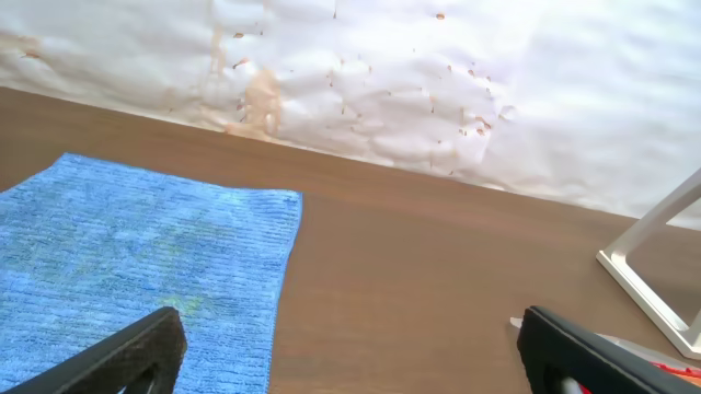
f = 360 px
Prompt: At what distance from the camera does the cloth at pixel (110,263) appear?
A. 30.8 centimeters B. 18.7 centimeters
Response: A. 30.8 centimeters

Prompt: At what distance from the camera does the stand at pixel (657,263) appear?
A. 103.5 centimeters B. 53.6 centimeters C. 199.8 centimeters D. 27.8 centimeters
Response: B. 53.6 centimeters

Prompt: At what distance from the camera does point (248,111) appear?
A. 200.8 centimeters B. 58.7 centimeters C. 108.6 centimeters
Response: B. 58.7 centimeters

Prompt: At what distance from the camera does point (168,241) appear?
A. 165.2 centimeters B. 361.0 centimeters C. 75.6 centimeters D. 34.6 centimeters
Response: D. 34.6 centimeters

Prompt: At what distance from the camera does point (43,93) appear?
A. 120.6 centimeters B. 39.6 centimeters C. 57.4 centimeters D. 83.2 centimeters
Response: C. 57.4 centimeters

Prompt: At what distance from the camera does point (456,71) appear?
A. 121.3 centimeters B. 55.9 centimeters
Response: B. 55.9 centimeters

